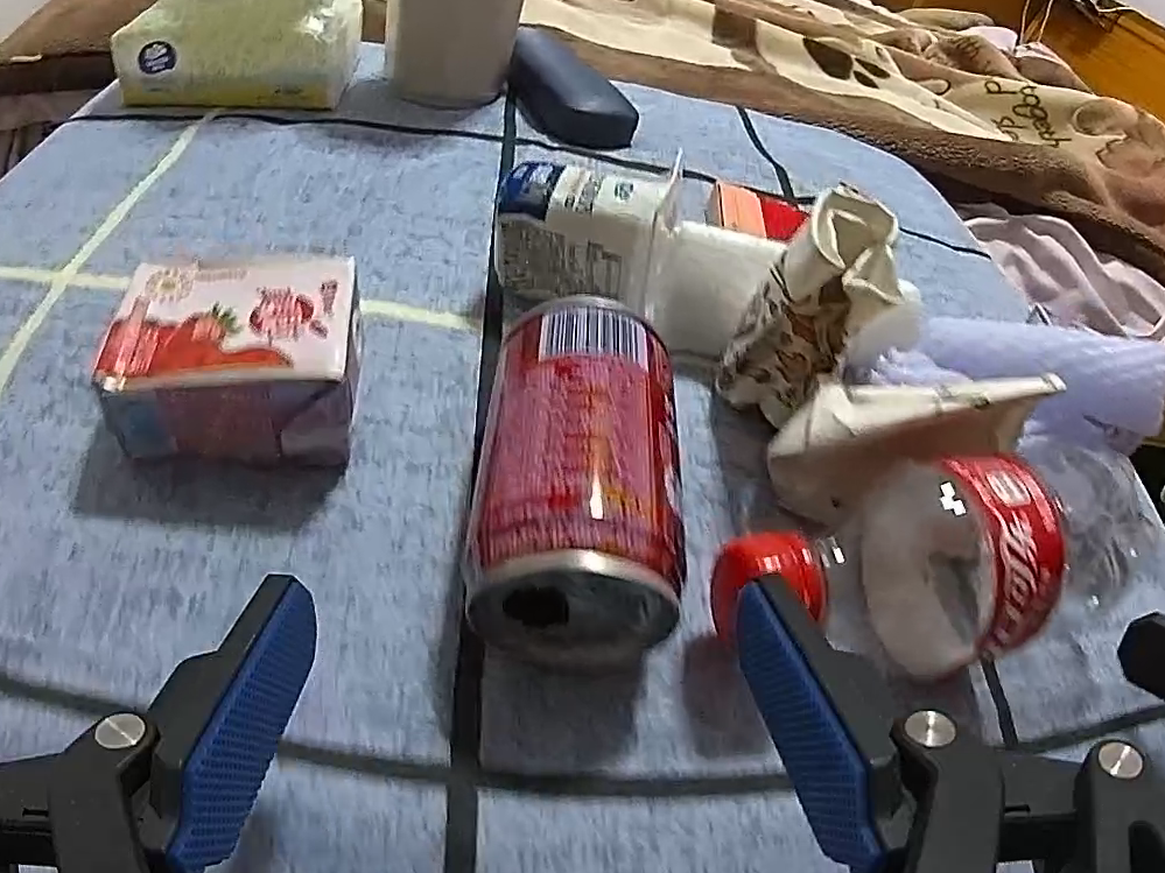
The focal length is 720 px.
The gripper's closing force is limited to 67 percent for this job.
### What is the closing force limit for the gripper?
67 percent

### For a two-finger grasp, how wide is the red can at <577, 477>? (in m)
0.047 metres

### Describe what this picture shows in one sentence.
A gripper with two blue-padded fingers faces a cloth-covered surface holding a drink can, a small carton, a plastic bottle, crumpled paper and other items.

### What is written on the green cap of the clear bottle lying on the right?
The bottle's cap is red, not green.

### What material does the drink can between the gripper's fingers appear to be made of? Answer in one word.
Metal

